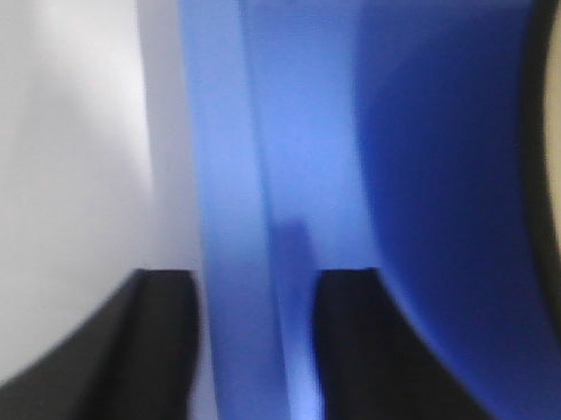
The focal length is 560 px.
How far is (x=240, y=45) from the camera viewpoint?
128mm

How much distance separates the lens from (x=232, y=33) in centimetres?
12.8

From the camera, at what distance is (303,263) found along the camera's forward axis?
16.1 cm

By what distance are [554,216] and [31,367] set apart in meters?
0.092

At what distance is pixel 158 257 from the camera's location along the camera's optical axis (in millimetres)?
160

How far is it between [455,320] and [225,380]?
7.9cm

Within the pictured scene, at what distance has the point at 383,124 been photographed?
17.6cm

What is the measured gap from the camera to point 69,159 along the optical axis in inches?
6.22

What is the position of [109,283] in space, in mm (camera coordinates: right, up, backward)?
(-47, -20, -155)

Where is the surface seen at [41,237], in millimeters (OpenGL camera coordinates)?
(-65, -8, -153)

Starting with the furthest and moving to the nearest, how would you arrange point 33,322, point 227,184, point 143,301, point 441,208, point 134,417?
1. point 441,208
2. point 33,322
3. point 227,184
4. point 143,301
5. point 134,417

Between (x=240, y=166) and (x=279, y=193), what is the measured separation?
1.64 inches

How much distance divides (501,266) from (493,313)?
15 mm

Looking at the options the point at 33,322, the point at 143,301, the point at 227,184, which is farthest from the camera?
the point at 33,322

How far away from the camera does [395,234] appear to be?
6.65 inches

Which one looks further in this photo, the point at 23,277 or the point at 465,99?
the point at 465,99

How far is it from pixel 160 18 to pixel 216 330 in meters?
0.105

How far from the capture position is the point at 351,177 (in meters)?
0.170

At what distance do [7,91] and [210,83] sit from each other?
0.071 m

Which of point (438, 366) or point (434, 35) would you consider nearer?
point (438, 366)

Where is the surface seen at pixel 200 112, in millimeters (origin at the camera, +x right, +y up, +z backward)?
(-18, 22, -124)

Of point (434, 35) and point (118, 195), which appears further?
point (434, 35)

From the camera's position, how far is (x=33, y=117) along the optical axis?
0.518 feet
